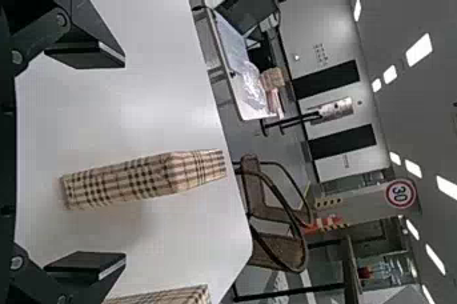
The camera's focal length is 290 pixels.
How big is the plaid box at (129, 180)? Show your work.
Real size ~ 13.9 cm
Endpoints: (65, 193), (223, 163)
Size in the image = sqrt((223 - 65)**2 + (193 - 163)**2) = 161 px
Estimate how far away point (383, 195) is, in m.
7.792
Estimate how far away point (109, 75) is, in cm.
34.7
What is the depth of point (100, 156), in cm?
30.3
